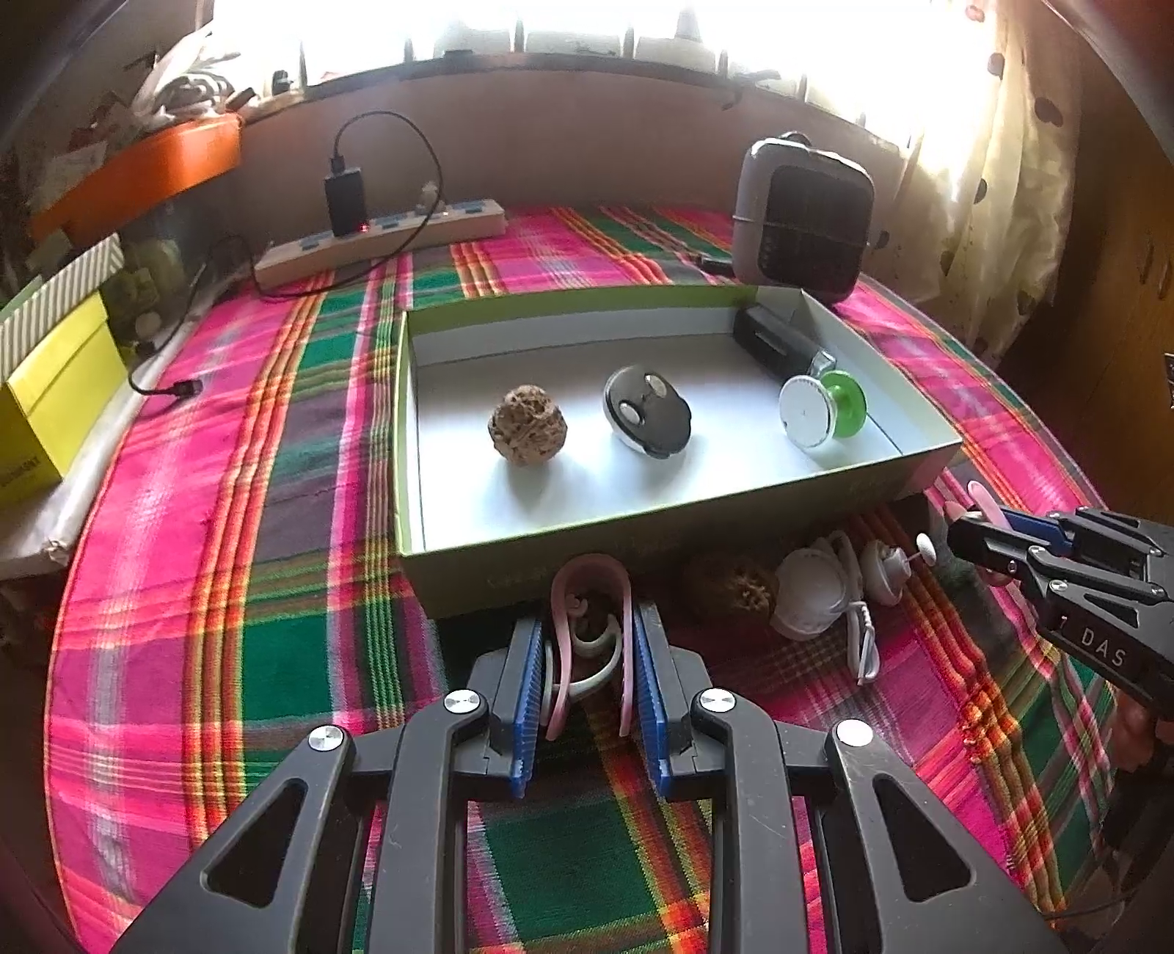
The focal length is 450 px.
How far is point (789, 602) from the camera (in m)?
0.128
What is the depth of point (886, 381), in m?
0.200
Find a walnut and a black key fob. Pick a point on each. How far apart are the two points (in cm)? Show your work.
Walnut: at (527, 424), depth ≈ 15.8 cm
Black key fob: at (646, 410), depth ≈ 17.3 cm
Difference across the image ≈ 4.5 cm
Depth difference = 17.3 - 15.8 = 1.5 cm
Distance = √(difference across the image² + depth difference²) = √(4.5² + 1.5²) = 4.7 cm
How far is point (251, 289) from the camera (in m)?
0.325
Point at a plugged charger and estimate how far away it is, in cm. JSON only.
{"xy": [346, 202], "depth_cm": 31.6}
